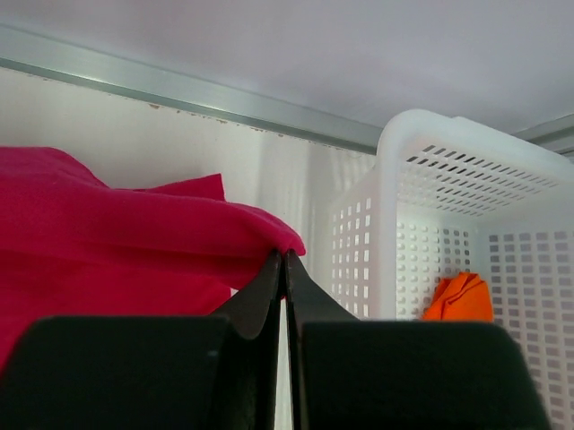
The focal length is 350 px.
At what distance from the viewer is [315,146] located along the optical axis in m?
0.296

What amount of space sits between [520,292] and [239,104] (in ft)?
1.039

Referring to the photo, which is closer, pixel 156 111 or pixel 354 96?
pixel 156 111

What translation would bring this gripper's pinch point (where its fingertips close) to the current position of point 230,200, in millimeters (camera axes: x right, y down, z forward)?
(-39, -29, 106)

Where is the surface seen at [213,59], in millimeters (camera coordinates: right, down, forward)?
(-52, -109, 246)

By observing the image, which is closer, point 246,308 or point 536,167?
point 246,308

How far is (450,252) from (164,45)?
311 millimetres

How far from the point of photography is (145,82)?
0.247 meters

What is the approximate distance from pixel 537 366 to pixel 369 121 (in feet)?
0.906

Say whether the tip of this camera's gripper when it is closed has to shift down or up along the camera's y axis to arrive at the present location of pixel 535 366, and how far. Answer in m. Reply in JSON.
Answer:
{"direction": "down", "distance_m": 0.123}

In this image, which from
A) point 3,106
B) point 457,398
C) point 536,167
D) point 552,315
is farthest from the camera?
point 552,315

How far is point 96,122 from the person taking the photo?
0.727 ft

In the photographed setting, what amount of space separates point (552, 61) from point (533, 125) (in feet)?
0.396

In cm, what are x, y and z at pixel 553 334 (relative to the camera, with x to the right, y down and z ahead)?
(24.0, 10.9, 31.4)

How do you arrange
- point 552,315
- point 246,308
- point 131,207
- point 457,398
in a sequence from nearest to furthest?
point 457,398 → point 246,308 → point 131,207 → point 552,315

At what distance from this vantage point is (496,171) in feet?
0.875

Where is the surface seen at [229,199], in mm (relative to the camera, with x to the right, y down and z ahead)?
(-43, -11, 255)

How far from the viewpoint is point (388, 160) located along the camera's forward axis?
0.186 m

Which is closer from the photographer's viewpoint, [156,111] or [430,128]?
[430,128]

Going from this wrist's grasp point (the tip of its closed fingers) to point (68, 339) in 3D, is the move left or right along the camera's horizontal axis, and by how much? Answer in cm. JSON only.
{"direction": "left", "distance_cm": 1.8}

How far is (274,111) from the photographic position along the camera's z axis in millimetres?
295

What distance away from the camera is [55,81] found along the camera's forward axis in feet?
0.705

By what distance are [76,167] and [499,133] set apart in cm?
27.3

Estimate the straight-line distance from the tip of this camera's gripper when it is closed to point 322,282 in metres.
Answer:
0.137

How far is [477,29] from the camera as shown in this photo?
0.684ft

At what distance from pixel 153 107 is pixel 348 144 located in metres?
0.169

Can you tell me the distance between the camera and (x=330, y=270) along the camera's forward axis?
26.9 centimetres
